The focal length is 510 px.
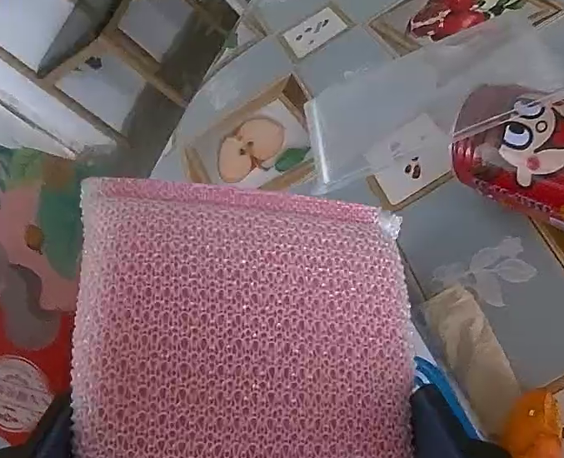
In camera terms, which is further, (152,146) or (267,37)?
(152,146)

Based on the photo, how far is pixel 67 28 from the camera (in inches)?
54.99

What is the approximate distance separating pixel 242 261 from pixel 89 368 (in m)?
0.04

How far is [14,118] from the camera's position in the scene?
5.600 feet

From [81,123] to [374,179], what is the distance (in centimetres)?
159.6

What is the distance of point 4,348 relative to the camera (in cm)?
15.7

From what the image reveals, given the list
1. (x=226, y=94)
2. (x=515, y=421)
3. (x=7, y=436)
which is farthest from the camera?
(x=226, y=94)

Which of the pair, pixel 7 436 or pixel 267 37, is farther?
pixel 267 37

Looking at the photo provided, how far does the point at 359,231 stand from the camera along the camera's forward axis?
12.5 cm

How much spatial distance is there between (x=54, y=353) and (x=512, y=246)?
23.1 cm

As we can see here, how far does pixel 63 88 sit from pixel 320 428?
157.5cm

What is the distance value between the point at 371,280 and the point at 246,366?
0.04 metres

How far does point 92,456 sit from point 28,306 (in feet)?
0.30

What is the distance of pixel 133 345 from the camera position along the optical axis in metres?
0.10

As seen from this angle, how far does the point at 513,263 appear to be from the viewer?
10.14 inches

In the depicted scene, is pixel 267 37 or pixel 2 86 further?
pixel 2 86

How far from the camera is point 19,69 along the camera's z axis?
1320 mm

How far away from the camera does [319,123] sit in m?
0.27

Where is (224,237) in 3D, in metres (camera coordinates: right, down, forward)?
(-0.013, 0.002, 0.116)

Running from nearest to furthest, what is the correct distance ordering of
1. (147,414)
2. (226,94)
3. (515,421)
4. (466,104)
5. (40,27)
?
1. (147,414)
2. (515,421)
3. (466,104)
4. (226,94)
5. (40,27)

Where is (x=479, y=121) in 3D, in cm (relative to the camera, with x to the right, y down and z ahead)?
(9.7, -5.3, 23.6)

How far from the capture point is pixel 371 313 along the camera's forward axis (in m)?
0.12

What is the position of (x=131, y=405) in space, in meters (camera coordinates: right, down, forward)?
(-0.030, 0.036, 0.096)
